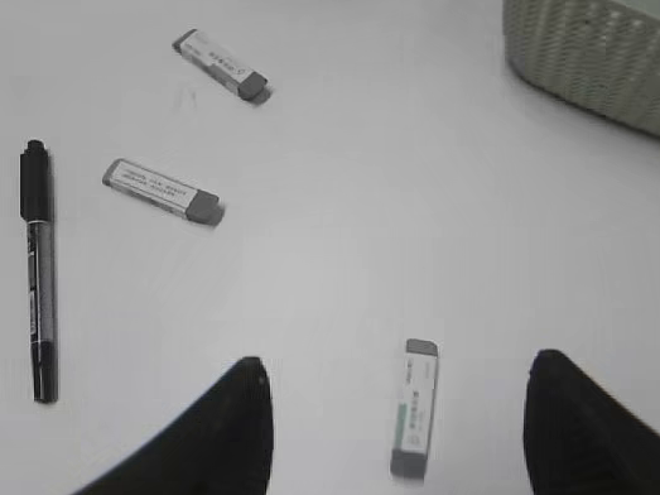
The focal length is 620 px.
The left/right displacement of the eraser located at (197, 206) relative to the tool tip is 3.9 inches to the left.
The pen located at (34, 162) is positioned to the gripper's left.
Along where the gripper points, the separation between its tips and the eraser located at (197, 206) is 8.0 inches.
Ignoring sideways offset, the pen located at (34, 162) is ahead of the fingertips along the approach axis by 8.4 inches.
